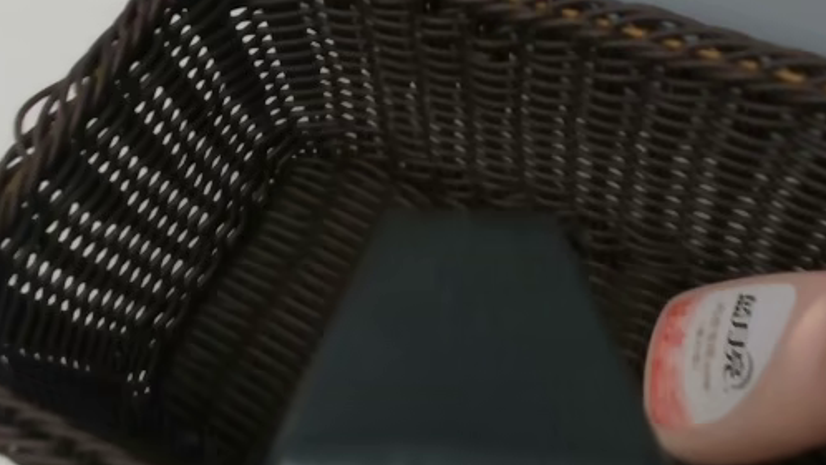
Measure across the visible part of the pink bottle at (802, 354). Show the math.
Actual size ~ 4.6 cm
Opposite edges: (800, 274), (806, 449)
Size in the image = sqrt((806 - 800)**2 + (449 - 274)**2) = 175 px
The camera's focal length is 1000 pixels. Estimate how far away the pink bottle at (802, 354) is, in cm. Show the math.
Distance = focal length * actual size / size in the image = 1000 * 4.6 / 175 = 26.3 cm
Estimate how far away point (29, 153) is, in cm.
31.7
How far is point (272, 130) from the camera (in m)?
0.384
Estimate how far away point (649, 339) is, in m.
0.341
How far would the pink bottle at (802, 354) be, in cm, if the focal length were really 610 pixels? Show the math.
Distance = focal length * actual size / size in the image = 610 * 4.6 / 175 = 16.0 cm
